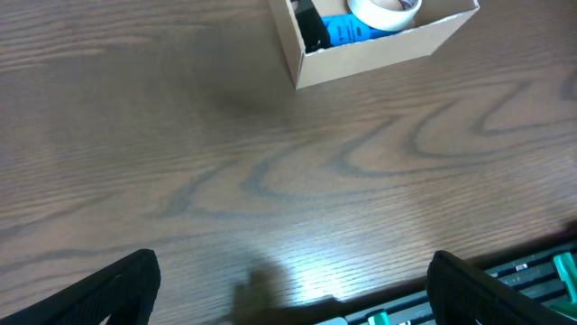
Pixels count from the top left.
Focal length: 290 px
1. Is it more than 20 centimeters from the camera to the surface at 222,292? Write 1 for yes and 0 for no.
1
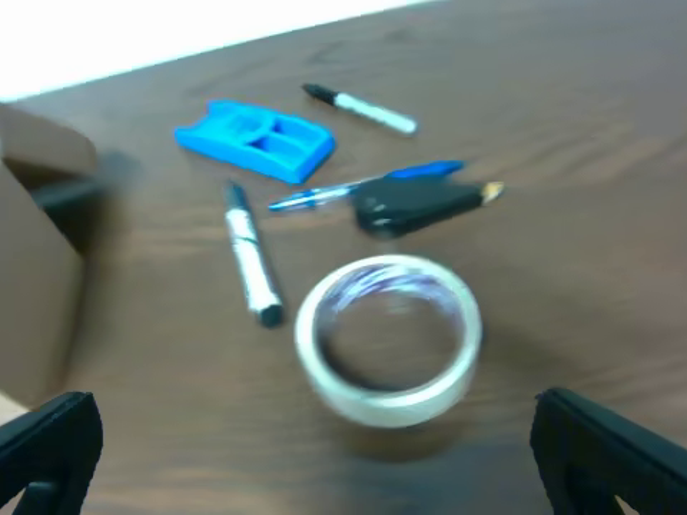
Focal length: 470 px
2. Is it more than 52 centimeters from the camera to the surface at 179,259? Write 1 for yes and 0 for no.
0
